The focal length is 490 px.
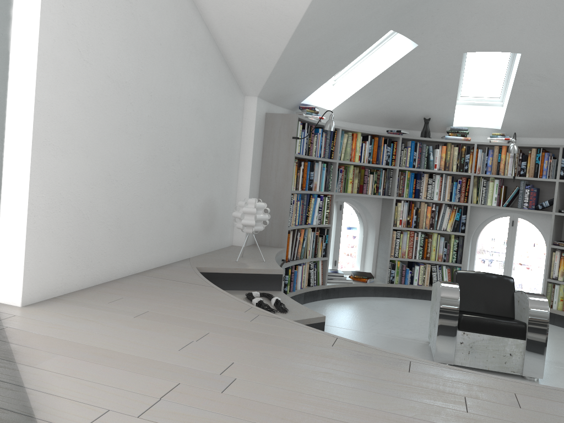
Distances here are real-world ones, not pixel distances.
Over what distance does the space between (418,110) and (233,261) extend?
3393mm

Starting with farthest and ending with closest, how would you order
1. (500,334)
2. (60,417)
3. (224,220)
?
1. (224,220)
2. (500,334)
3. (60,417)

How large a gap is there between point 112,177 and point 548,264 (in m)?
4.98

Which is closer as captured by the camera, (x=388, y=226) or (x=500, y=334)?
(x=500, y=334)

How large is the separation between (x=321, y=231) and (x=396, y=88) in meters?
1.89

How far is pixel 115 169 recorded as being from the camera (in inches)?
117

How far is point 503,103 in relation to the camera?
6106 mm

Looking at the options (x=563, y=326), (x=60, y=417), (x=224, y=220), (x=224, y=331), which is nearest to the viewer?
(x=60, y=417)

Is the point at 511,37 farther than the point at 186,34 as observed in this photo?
Yes

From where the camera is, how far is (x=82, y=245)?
274cm

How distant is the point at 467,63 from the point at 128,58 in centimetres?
1775

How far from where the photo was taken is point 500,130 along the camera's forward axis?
6.17 metres

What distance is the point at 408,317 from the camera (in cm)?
535

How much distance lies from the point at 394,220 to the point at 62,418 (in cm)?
520

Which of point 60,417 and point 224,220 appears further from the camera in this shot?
point 224,220

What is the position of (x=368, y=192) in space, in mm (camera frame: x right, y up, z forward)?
(1081, 55, 6120)

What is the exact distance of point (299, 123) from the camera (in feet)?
16.5

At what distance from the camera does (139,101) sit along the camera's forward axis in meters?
3.12

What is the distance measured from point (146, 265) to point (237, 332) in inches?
53.1

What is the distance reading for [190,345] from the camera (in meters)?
2.06

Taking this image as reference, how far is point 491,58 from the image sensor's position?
18059 millimetres

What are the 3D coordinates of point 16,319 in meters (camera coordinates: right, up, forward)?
(-1.19, -0.55, 2.19)

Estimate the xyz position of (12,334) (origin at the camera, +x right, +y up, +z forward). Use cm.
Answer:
(-111, -56, 200)
